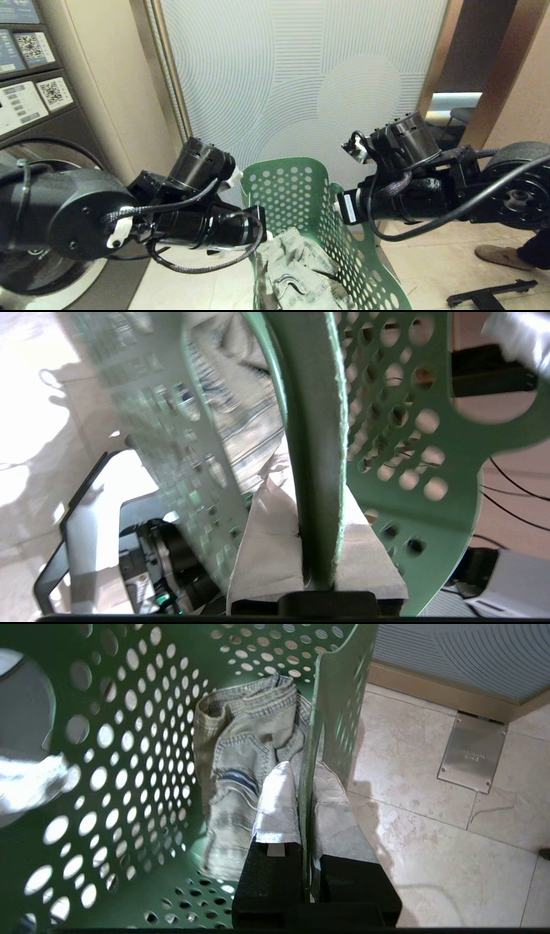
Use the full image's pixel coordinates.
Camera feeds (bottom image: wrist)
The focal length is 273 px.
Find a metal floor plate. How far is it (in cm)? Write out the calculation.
Location: (472, 752)
Edges: (447, 744), (498, 760)
Size in pixels = √((498 - 447)² + (760 - 744)²) = 53 px
Real size ≈ 11.5 cm
Distance from the camera = focal length · real size / size in pixels = 273 · 11.5 / 53 = 59.2 cm
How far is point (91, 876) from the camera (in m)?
0.219
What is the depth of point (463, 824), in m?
0.601
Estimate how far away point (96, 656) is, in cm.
19.6
